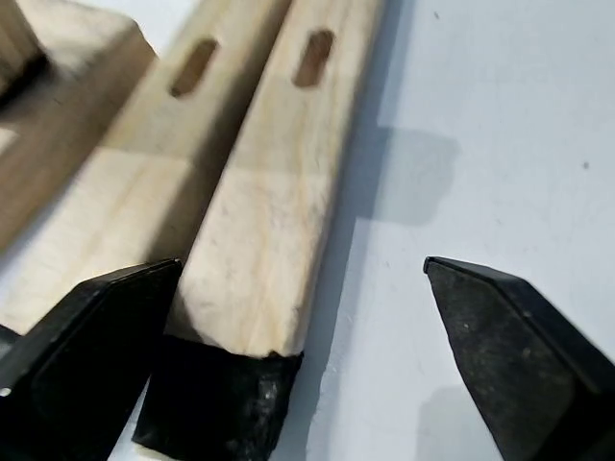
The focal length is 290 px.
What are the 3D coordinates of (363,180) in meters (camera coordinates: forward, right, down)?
(0.131, 0.026, -0.031)

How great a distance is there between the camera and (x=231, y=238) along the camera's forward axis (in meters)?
0.091

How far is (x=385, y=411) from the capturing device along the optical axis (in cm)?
9.7

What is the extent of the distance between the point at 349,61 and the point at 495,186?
81 millimetres

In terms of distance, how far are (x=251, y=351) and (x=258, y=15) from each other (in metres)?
0.146

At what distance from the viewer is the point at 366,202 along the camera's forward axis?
127mm

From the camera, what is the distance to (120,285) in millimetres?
69

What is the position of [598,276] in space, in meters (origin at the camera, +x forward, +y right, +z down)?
(0.111, 0.113, 0.011)

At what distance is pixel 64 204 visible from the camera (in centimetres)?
10.1

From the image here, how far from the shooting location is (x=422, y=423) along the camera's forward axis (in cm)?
9.5

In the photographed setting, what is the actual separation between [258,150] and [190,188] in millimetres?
28

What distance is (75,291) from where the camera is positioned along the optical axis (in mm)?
66

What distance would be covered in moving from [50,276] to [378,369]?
0.111 meters

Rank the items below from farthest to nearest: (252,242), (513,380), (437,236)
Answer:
(437,236) > (252,242) > (513,380)

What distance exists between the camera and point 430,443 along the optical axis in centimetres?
9.3

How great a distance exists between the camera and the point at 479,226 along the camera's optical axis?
121 mm

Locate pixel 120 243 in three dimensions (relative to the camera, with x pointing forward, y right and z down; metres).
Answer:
(0.094, -0.059, -0.002)

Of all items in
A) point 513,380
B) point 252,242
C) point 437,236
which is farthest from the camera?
point 437,236

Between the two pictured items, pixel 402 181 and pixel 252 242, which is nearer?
pixel 252 242

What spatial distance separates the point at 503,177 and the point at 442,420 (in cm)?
10.2

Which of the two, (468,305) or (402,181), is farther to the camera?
(402,181)

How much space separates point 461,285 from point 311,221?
46 millimetres
